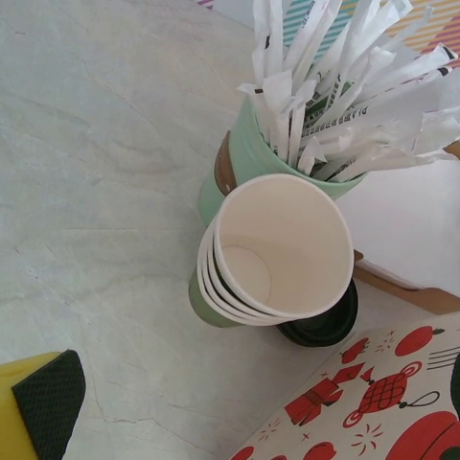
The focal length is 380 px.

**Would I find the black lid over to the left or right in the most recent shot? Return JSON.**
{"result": "right"}

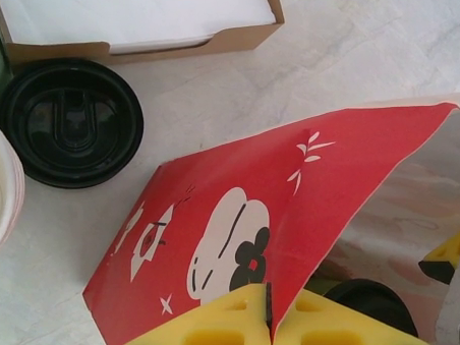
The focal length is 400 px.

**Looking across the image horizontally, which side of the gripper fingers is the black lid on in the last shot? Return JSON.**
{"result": "left"}

